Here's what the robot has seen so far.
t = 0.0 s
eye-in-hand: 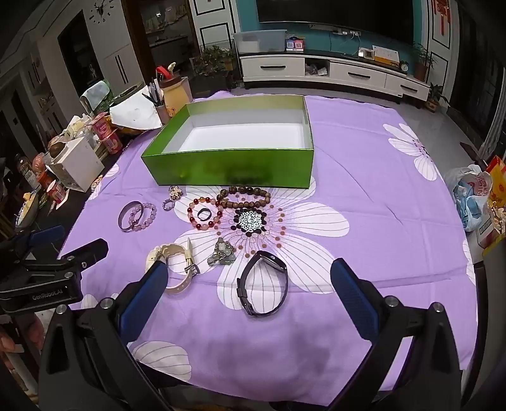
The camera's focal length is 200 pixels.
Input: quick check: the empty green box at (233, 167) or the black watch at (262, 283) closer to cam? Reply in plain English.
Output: Should be the black watch.
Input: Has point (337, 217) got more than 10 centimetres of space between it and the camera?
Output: Yes
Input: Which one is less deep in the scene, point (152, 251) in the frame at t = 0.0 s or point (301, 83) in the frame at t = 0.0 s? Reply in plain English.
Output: Going with point (152, 251) in the frame at t = 0.0 s.
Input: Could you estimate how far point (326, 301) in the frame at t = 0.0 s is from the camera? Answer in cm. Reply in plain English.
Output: Around 18.9 centimetres.
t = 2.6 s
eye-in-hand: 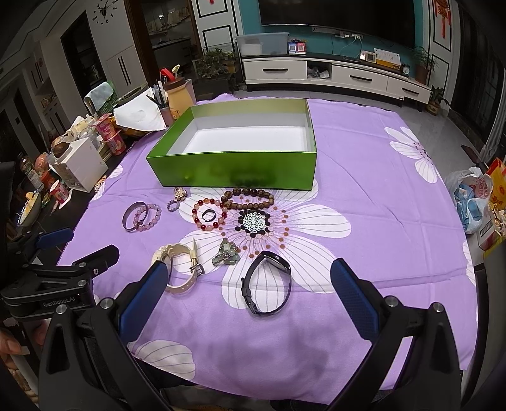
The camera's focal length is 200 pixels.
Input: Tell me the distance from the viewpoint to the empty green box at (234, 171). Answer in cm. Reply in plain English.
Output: Depth: 29.0 centimetres.
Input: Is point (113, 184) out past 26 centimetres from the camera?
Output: Yes
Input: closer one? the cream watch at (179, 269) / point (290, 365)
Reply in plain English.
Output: That would be point (290, 365).
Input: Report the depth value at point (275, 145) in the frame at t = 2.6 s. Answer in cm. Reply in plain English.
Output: It's roughly 38.1 centimetres from the lens.
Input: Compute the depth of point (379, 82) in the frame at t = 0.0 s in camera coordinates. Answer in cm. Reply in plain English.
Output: 129.6 centimetres, roughly.
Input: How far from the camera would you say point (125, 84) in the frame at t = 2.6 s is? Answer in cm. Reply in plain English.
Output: Around 201.5 centimetres.
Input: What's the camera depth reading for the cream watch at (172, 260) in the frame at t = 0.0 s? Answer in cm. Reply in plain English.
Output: About 24.5 centimetres.
